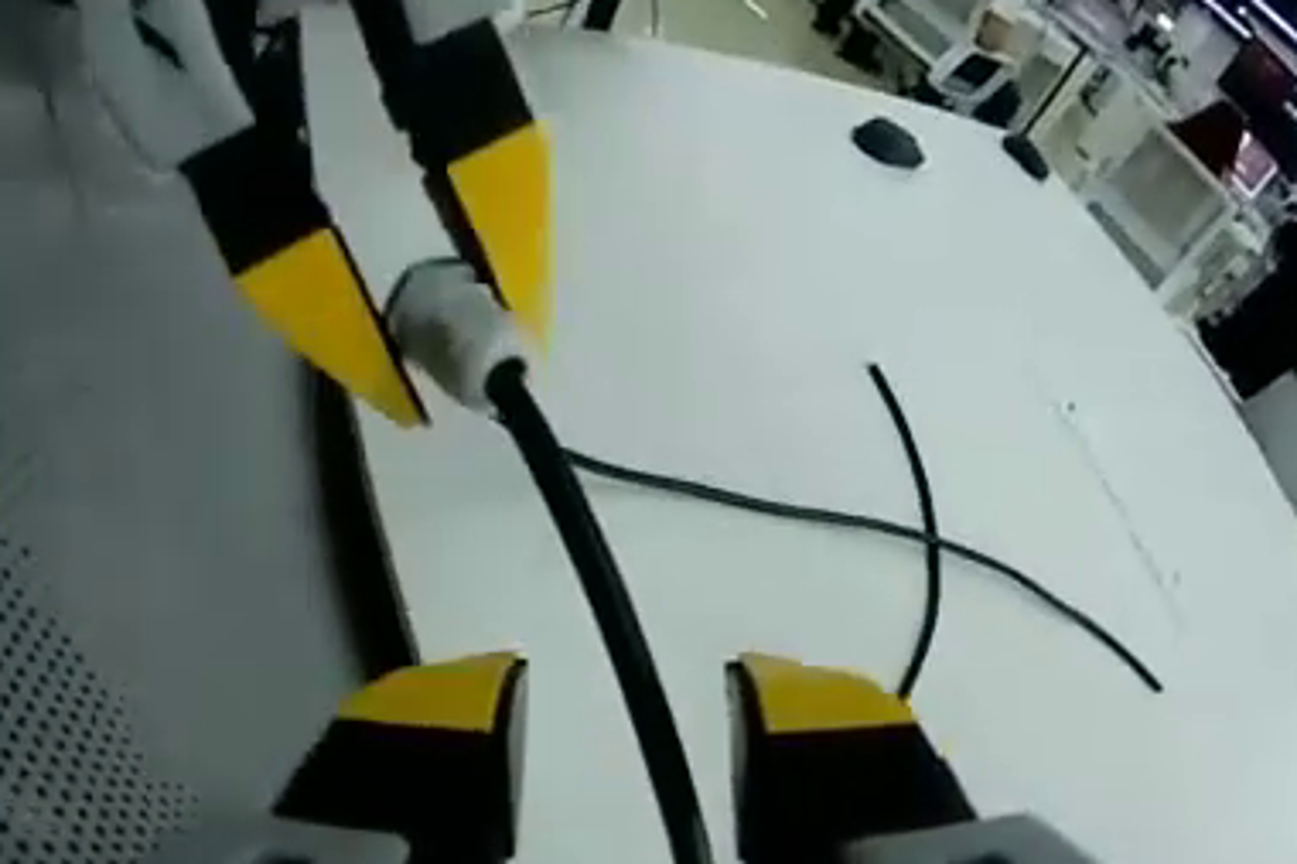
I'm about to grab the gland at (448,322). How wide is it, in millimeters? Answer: Roughly 19 mm.
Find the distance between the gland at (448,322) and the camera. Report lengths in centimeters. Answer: Looks like 12.3 cm.
